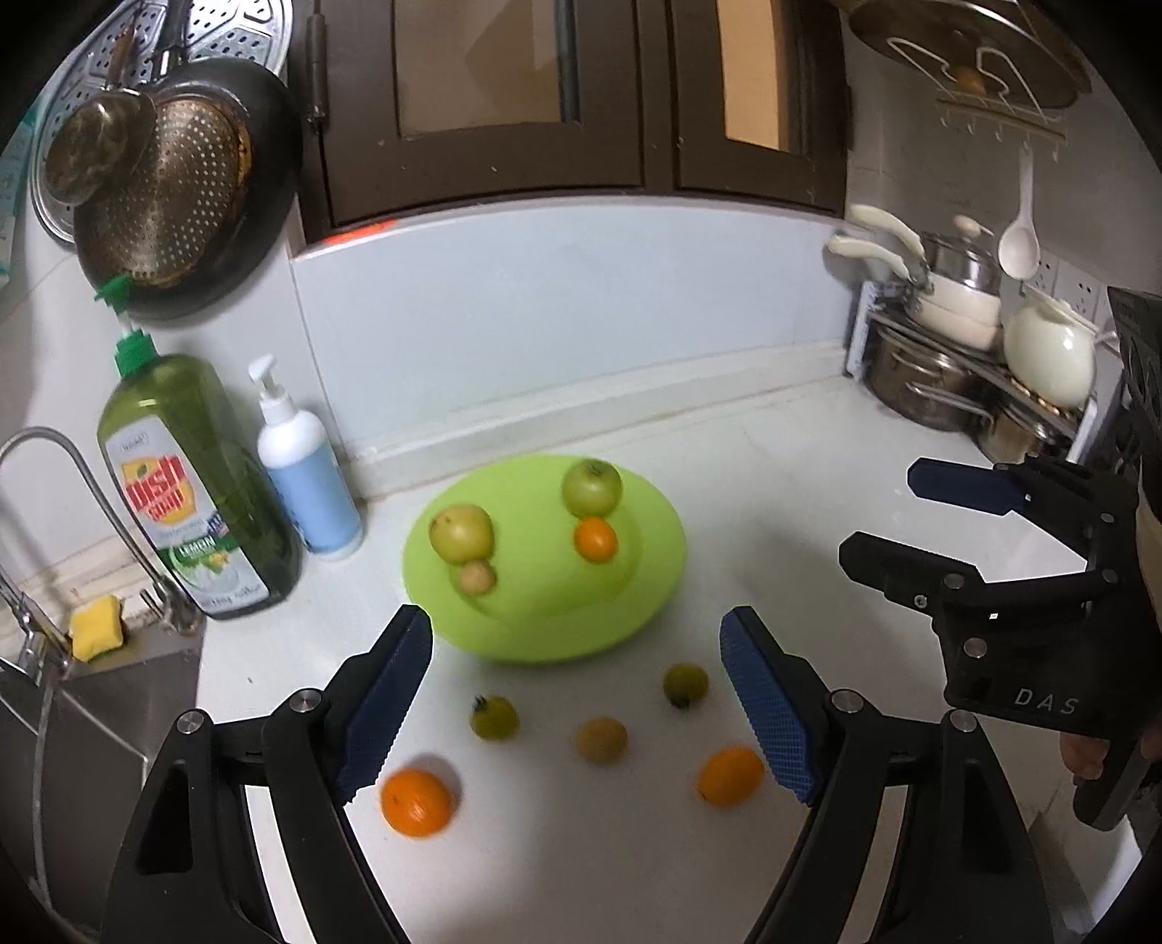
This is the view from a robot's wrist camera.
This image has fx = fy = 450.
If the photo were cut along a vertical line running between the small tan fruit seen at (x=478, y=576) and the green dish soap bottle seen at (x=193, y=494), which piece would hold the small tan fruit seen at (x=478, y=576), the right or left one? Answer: Right.
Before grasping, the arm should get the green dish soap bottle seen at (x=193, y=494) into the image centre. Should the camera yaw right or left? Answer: Left.
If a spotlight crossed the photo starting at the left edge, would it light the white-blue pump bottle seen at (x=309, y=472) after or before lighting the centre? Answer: Before.
